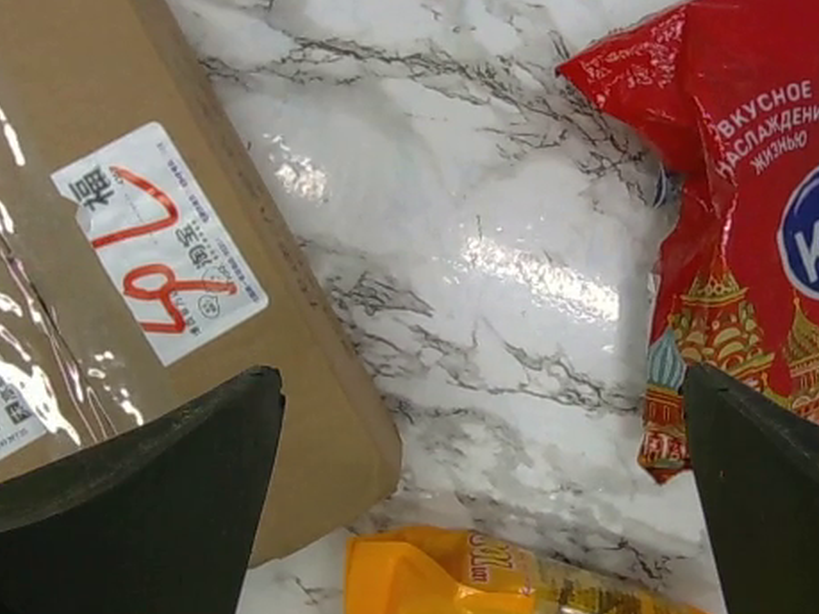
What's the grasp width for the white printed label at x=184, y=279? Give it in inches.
About 1.6 inches
